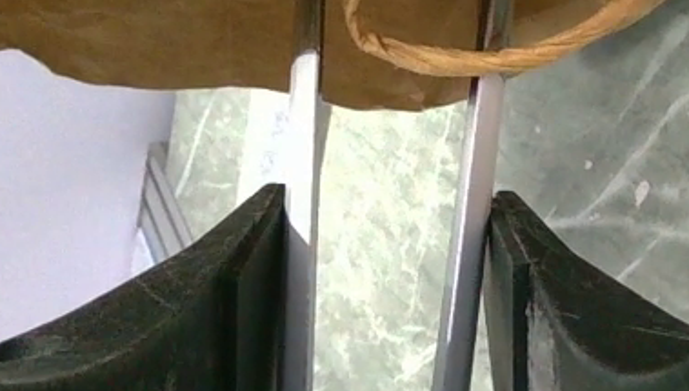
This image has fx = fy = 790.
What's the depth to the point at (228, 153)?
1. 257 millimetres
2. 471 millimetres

2.

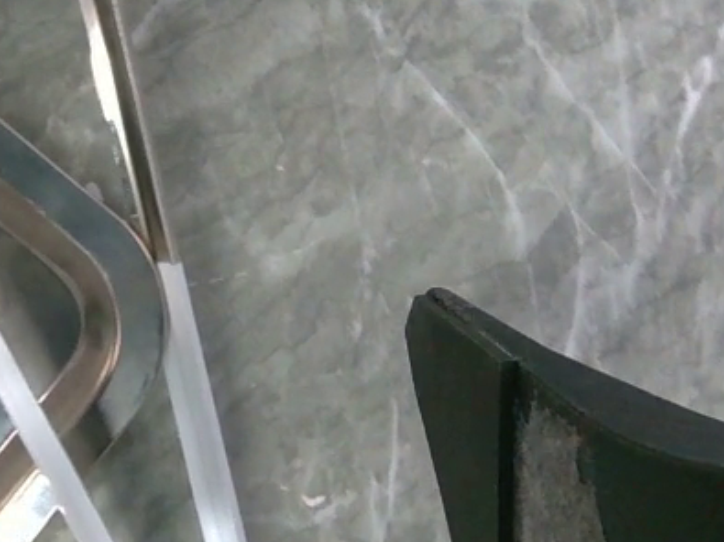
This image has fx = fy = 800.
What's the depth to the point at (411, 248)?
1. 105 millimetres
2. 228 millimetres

2.

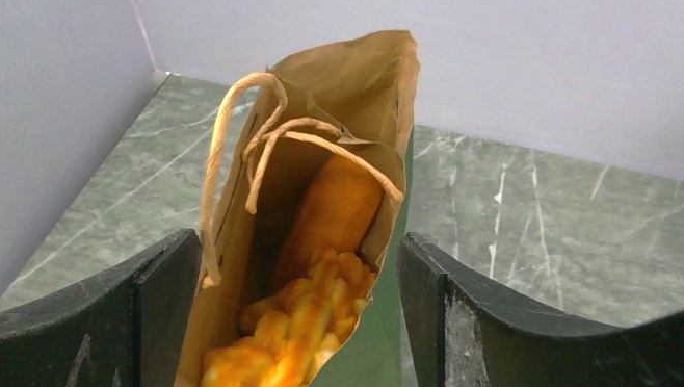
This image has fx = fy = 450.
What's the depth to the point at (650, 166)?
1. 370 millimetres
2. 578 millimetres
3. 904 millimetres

2.

